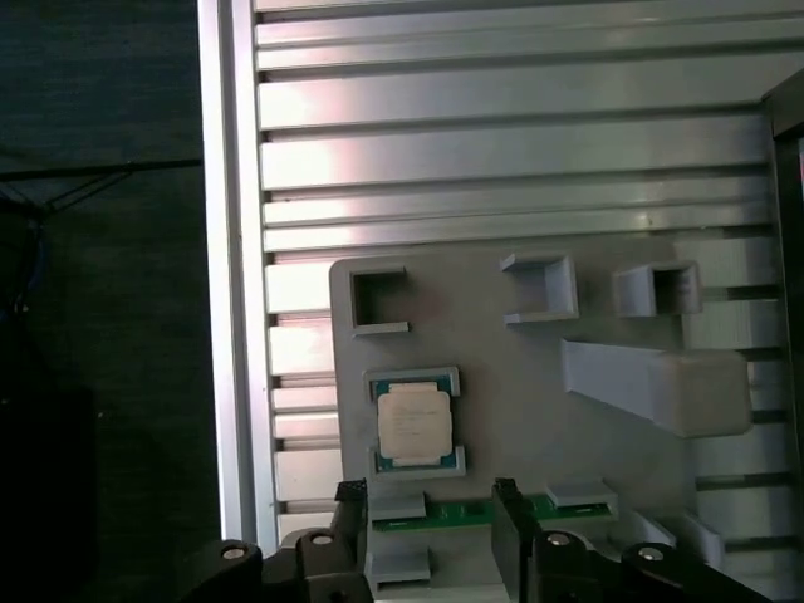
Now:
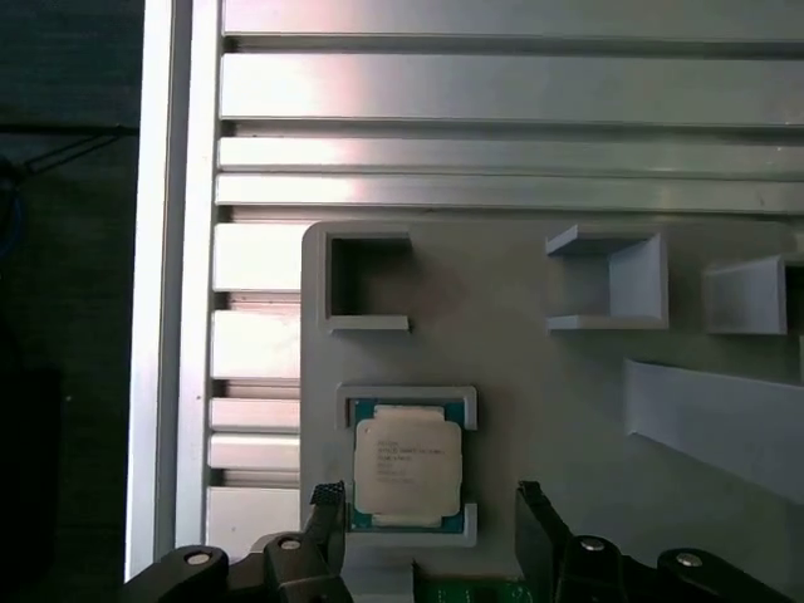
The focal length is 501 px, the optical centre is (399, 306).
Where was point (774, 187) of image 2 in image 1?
[658, 211]
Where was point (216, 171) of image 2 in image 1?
[263, 228]
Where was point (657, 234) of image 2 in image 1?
[567, 255]
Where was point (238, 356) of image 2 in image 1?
[288, 358]
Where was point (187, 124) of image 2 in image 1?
[239, 196]
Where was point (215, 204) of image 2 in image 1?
[264, 252]
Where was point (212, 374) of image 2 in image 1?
[272, 373]
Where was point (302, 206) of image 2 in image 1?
[325, 249]
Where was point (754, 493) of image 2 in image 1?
[657, 426]
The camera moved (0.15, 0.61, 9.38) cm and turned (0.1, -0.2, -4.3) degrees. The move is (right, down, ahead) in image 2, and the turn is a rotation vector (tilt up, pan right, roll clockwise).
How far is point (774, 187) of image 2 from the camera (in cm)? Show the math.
In image 1: (658, 211)
Lens distortion: small
Without the rotation = (658, 211) rotated by (-0.1, 0.2, 4.3) degrees = (667, 232)
Parallax in x = 667 − 774 = -107 px
Pixels from centre = 667 − 399 = 268 px
Depth = (focal length × move right − pixels from centre × move ahead) / parallax = (501 × 0.15 − 268 × 9.38) / (-107) = (75.15 − 2513.84) / (-107) = -2438.69 / (-107) = 22.8 cm
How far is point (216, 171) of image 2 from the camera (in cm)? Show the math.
In image 1: (263, 228)
Lens distortion: small
Without the rotation = (263, 228) rotated by (-0.1, 0.2, 4.3) degrees = (271, 219)
Parallax in x = 271 − 216 = 55 px
Pixels from centre = 271 − 399 = -128 px
Depth = (focal length × move right − pixels from centre × move ahead) / parallax = (501 × 0.15 − (-128) × 9.38) / 55 = (75.15 − (-1200.64)) / 55 = 1275.79 / 55 = 23.2 cm
